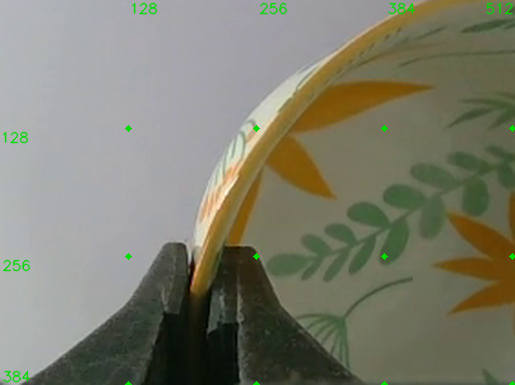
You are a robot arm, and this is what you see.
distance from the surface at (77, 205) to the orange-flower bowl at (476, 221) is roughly 52.9 centimeters
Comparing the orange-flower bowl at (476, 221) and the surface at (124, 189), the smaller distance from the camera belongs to the orange-flower bowl at (476, 221).
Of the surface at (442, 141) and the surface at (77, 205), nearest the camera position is the surface at (442, 141).
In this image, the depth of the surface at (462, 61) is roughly 16.5 centimeters.
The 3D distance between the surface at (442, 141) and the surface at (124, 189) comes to 50.9 centimeters.
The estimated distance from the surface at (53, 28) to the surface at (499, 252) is 58.0 centimeters.
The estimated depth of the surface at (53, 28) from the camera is 67.7 centimeters.
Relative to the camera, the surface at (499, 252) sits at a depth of 18.7 centimeters.
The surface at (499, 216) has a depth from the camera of 18.6 centimeters.
